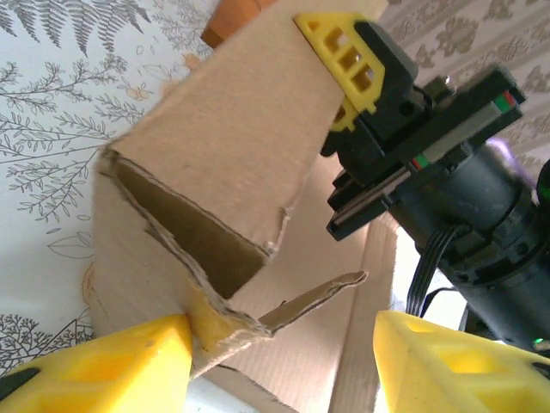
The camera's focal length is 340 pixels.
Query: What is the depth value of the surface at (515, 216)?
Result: 14.7 cm
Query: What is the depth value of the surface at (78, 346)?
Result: 7.3 cm
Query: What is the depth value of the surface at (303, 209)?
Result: 37.1 cm
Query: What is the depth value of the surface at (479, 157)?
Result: 14.6 cm
